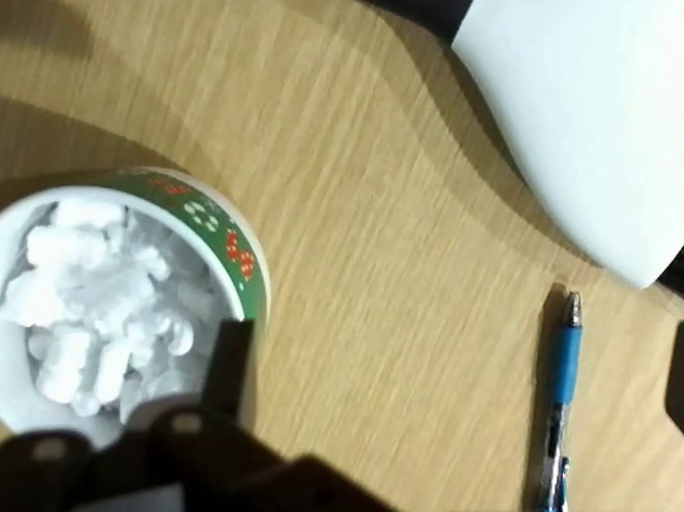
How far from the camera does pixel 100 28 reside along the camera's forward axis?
1.122 feet

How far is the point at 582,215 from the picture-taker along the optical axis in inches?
12.71

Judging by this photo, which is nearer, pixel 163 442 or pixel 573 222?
pixel 163 442

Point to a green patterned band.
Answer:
(214, 229)

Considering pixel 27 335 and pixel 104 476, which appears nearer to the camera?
pixel 104 476

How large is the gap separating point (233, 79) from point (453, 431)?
20.1 cm

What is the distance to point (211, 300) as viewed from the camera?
0.299 metres

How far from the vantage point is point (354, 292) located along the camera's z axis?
36.8cm

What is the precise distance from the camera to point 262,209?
359 millimetres

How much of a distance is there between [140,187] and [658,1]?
206 mm

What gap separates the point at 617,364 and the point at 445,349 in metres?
0.081

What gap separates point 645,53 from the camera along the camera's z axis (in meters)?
0.297

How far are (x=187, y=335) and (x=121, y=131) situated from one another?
0.113 m

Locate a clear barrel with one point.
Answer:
(566,366)

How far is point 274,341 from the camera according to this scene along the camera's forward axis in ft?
1.246

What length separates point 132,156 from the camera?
35.8cm

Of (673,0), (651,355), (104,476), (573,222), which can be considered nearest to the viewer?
(104,476)

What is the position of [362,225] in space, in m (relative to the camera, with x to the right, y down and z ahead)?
(0.009, -0.014, 0.357)

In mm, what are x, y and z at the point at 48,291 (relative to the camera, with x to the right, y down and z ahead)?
(-115, 14, 296)
